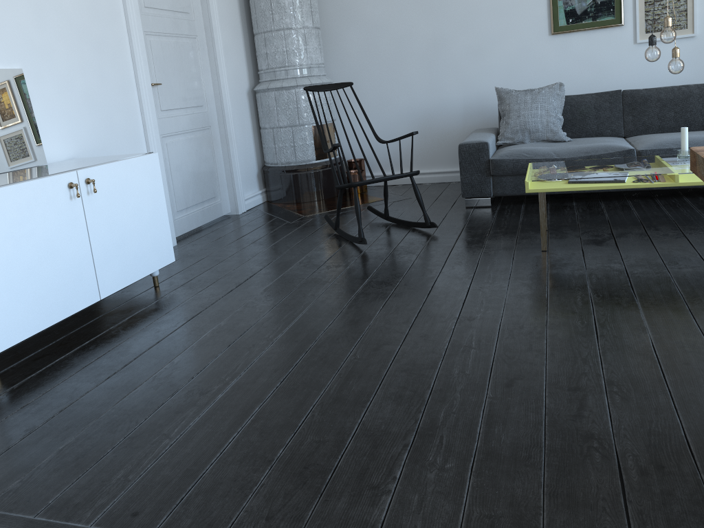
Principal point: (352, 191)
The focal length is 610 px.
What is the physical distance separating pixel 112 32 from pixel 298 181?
207cm

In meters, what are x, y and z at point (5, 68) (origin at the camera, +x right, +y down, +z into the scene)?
(-1.74, -0.62, 3.04)

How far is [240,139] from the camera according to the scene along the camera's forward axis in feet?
17.3

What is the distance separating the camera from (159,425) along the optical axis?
189cm

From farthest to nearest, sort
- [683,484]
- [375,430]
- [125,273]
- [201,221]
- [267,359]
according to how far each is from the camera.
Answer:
[201,221], [125,273], [267,359], [375,430], [683,484]

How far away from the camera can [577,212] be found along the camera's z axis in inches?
157

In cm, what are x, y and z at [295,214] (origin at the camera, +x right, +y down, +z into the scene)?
(-46, 18, 491)

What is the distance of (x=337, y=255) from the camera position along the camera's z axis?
358 centimetres

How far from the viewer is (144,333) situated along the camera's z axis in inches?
105

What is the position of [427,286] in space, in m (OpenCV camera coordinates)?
(0.36, 0.45, 2.88)

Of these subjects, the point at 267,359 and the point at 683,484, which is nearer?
the point at 683,484

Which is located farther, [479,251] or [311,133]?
[311,133]

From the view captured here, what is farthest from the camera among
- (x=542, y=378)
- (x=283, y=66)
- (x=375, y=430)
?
(x=283, y=66)

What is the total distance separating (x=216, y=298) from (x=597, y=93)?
3.39 meters

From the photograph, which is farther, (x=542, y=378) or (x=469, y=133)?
(x=469, y=133)

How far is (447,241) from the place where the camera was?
3617 mm

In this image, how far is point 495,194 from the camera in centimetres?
437

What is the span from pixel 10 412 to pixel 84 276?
76cm

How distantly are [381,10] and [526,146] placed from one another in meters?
1.93

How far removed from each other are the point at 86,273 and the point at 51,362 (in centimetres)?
43

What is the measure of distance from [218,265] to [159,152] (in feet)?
3.34

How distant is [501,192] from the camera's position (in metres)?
4.35

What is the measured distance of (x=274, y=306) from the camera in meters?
2.84
